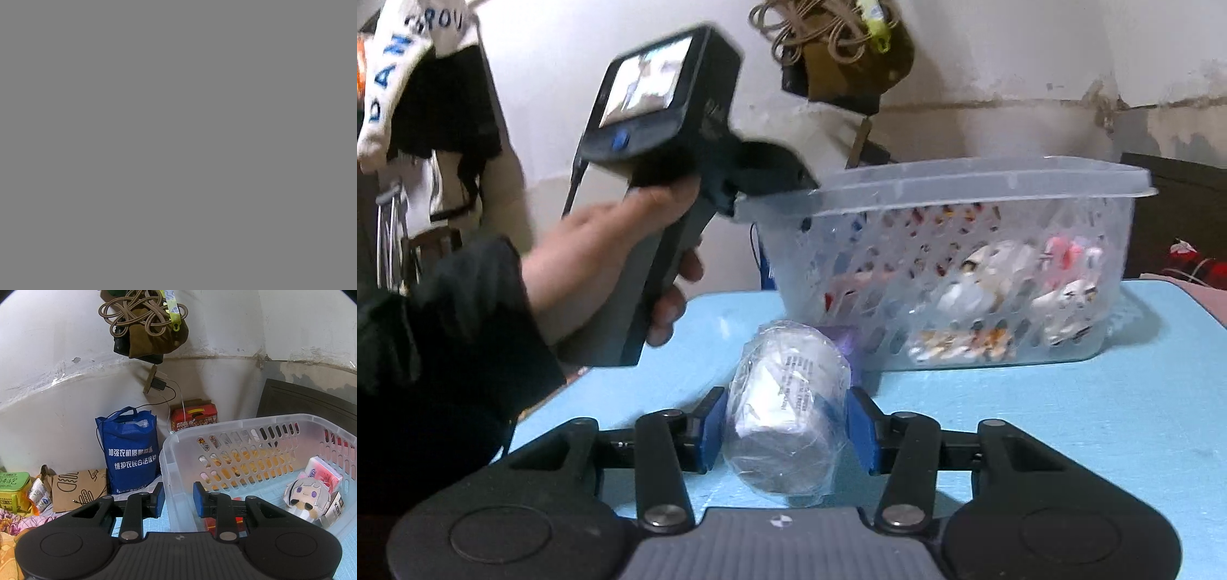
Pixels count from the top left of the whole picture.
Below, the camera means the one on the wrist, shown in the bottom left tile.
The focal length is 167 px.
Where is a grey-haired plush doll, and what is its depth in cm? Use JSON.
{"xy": [306, 497], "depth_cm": 15.9}
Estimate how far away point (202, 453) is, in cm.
22.1
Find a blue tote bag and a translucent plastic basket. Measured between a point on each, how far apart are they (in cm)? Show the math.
Blue tote bag: at (132, 450), depth: about 66.8 cm
Translucent plastic basket: at (243, 428), depth: about 22.1 cm
Offset in the image plane: about 28.6 cm
Depth offset = 66.8 - 22.1 = 44.7 cm
Straight-line distance = sqrt(offset in the image plane^2 + depth offset^2) = sqrt(28.6^2 + 44.7^2) = 53.1 cm
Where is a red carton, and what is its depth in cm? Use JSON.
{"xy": [194, 417], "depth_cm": 86.1}
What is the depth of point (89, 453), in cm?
73.9
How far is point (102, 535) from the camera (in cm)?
5.6
